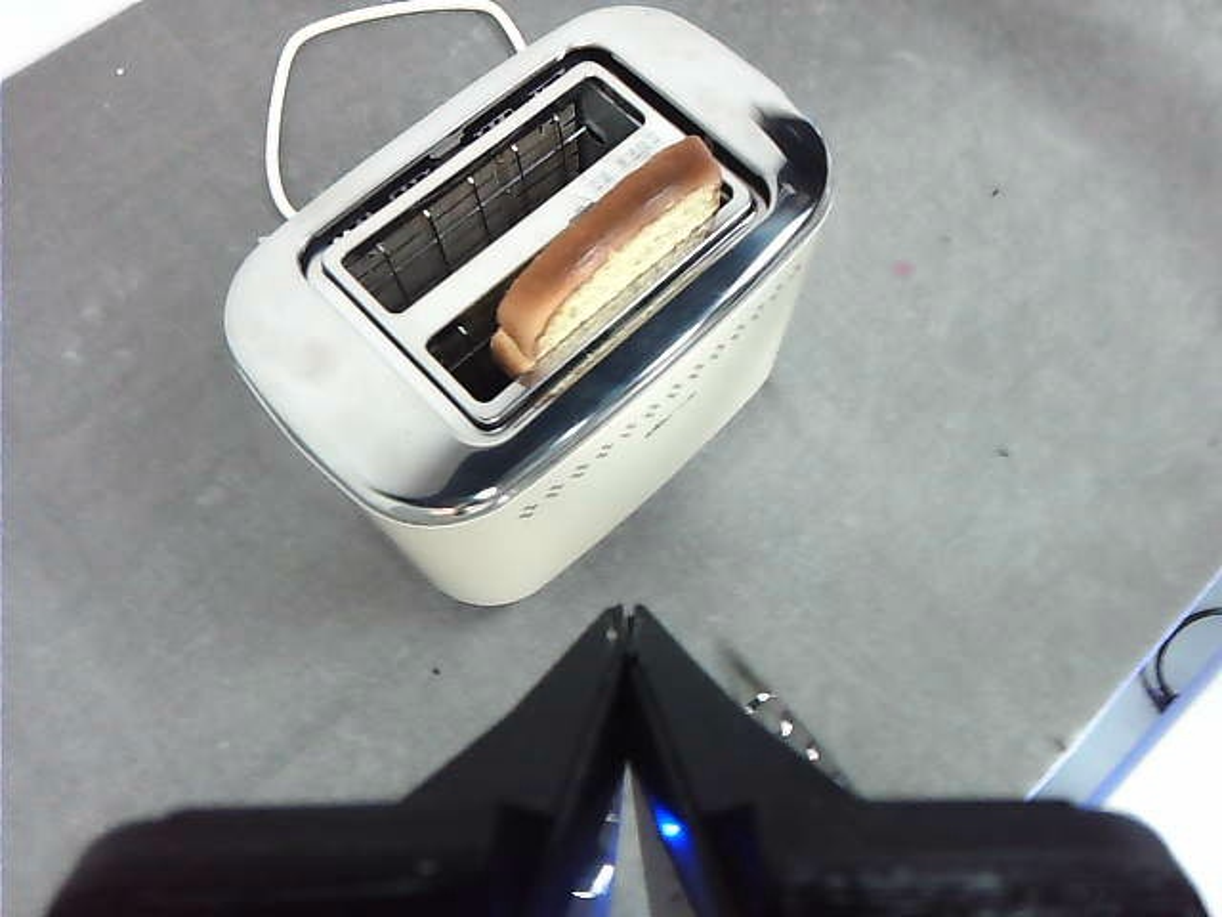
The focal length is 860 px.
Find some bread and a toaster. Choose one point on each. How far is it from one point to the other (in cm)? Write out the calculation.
Bread: at (663, 201), depth: about 32.0 cm
Toaster: at (493, 476), depth: about 31.6 cm
Gap in the image plane: about 11.9 cm
Depth gap = 32.0 - 31.6 = 0.4 cm
Total distance = sqrt(gap in the image plane^2 + depth gap^2) = sqrt(11.9^2 + 0.4^2) = 11.9 cm
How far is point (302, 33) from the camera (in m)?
0.63
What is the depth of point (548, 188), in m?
0.42
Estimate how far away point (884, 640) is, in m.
0.47
